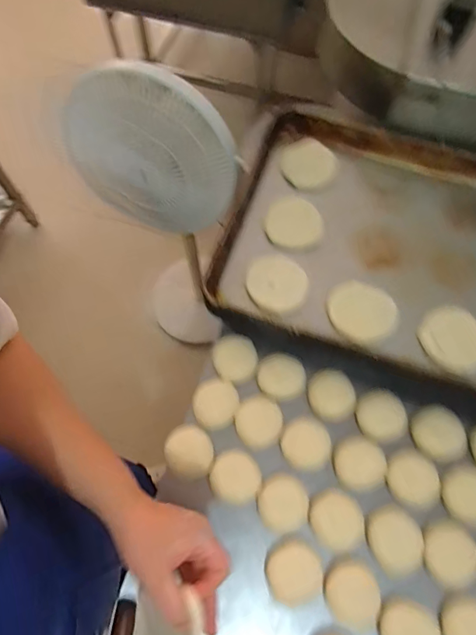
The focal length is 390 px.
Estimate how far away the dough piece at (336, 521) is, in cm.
51.1
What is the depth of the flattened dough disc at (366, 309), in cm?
59.0
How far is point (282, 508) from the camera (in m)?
0.514
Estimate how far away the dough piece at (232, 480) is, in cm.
52.5
